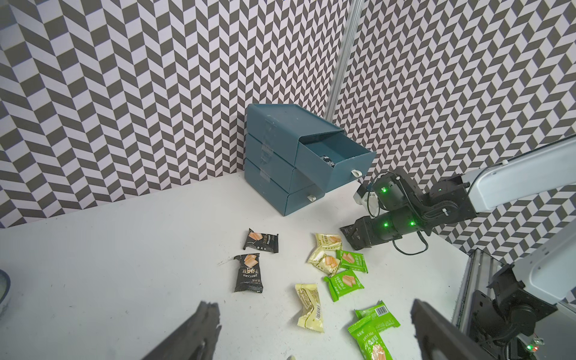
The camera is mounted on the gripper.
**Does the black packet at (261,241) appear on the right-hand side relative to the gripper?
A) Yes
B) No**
B) No

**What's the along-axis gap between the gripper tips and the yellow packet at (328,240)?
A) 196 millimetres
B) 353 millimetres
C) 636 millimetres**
B) 353 millimetres

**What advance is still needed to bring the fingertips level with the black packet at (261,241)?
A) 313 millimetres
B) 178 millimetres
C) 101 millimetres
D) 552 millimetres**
A) 313 millimetres

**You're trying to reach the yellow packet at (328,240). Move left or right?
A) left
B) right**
B) right

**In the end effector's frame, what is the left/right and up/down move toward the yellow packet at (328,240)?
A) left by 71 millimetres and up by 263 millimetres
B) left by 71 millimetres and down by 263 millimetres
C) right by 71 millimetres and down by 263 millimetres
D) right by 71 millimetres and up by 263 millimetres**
C) right by 71 millimetres and down by 263 millimetres

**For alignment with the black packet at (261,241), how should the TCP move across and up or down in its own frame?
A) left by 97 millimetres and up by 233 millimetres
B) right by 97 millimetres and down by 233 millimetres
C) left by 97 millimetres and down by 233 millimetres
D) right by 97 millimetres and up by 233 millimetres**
C) left by 97 millimetres and down by 233 millimetres

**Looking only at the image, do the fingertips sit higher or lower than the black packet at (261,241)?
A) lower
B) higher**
A) lower

